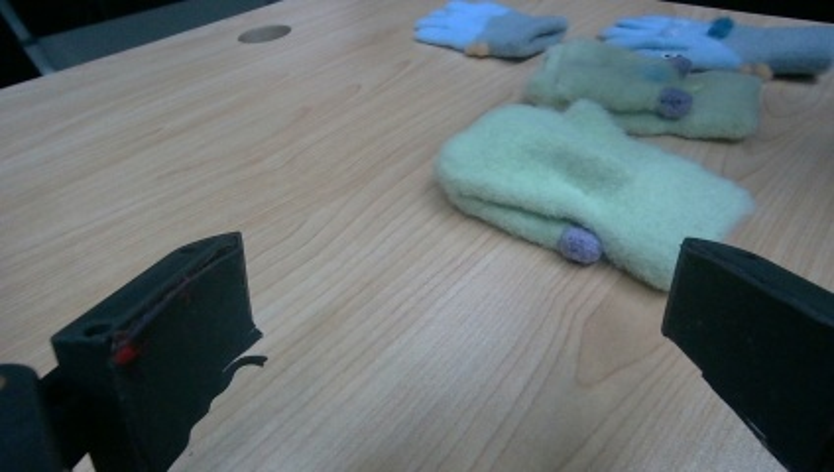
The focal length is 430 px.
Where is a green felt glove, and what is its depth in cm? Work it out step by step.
Location: (663, 101)
Endpoints: (537, 70), (758, 118)
Size in the image = sqrt((758 - 537)^2 + (118 - 70)^2) = 226 px
Physical size: about 11.0 cm
Depth = focal length * physical size / size in the image = 430 * 11.0 / 226 = 20.9 cm
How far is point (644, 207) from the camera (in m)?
0.156
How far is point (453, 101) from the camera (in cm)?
26.8
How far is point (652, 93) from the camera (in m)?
0.215
